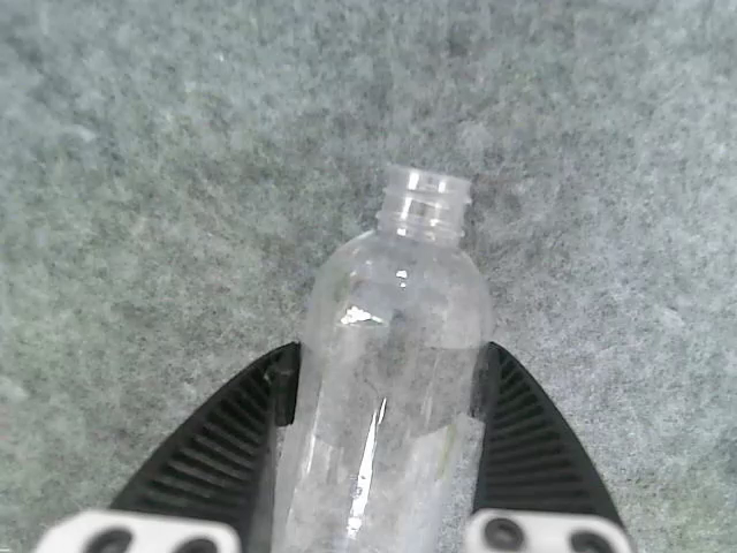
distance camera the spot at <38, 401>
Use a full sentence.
In camera coordinates, the spot at <38, 401> has a depth of 13.6 centimeters.
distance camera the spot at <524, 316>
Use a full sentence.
In camera coordinates, the spot at <524, 316> has a depth of 15.0 centimeters.
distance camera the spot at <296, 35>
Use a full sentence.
In camera coordinates, the spot at <296, 35> has a depth of 12.4 centimeters.
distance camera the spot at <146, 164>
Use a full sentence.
In camera coordinates, the spot at <146, 164> has a depth of 12.6 centimeters.
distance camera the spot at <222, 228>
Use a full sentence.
In camera coordinates, the spot at <222, 228> has a depth of 13.2 centimeters.
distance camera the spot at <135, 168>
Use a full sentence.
In camera coordinates, the spot at <135, 168> has a depth of 12.6 centimeters.
